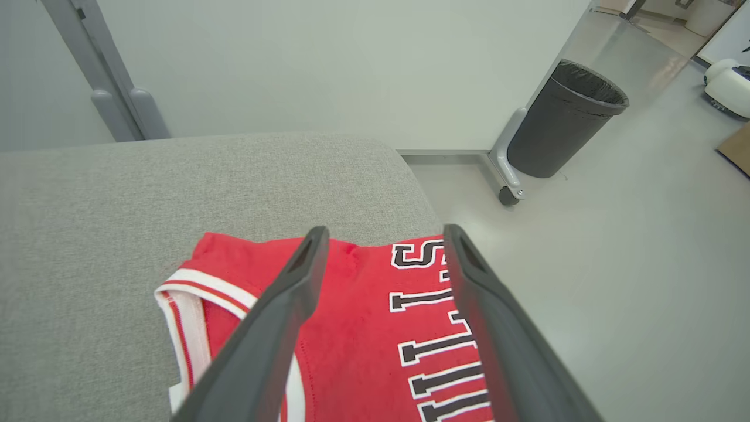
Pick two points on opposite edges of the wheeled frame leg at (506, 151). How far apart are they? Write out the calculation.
Physical span: about 26.4 cm
Edge pixels: (505, 204), (508, 122)
Apparent span = sqrt((508 - 505)^2 + (204 - 122)^2) = 82 px
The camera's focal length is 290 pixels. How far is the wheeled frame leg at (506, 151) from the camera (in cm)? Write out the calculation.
Distance = focal length * physical span / apparent span = 290 * 26.4 / 82 = 93.4 cm
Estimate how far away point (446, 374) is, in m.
0.177
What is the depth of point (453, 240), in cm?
9.9
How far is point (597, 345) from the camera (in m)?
0.716
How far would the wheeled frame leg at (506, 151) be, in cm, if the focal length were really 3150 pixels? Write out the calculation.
Distance = focal length * physical span / apparent span = 3150 * 26.4 / 82 = 1014.1 cm
